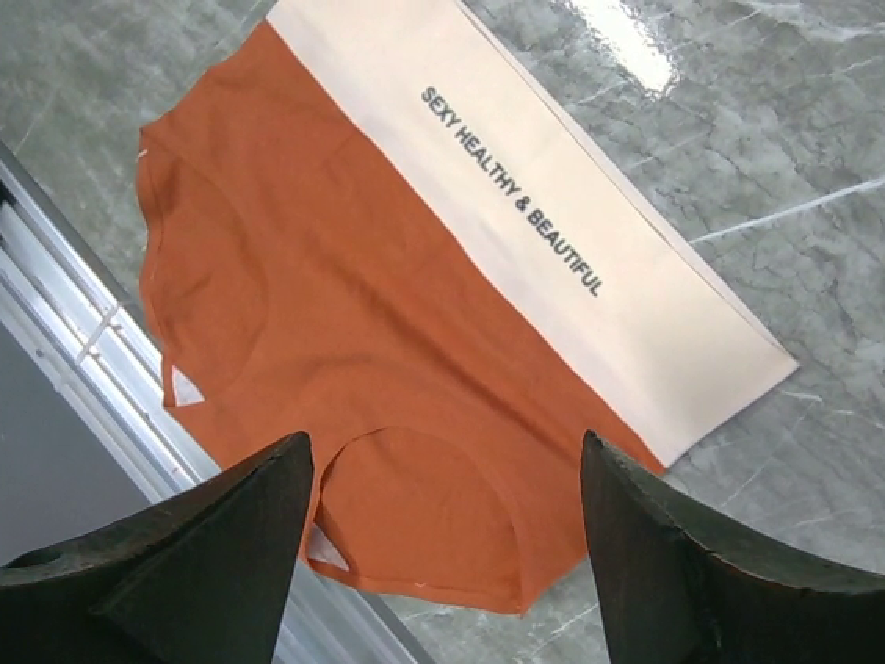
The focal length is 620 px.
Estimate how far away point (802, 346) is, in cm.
27.0
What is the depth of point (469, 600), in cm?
35.5
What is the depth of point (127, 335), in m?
0.389
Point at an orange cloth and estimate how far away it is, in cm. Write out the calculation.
Pixel: (321, 309)
Edges: (142, 132), (548, 585)
Span in the image = √((548 - 142)² + (585 - 132)²) = 608 px
True span ≈ 33.0 cm
Distance from the camera = focal length · true span / span in the image = 620 · 33.0 / 608 = 33.7 cm
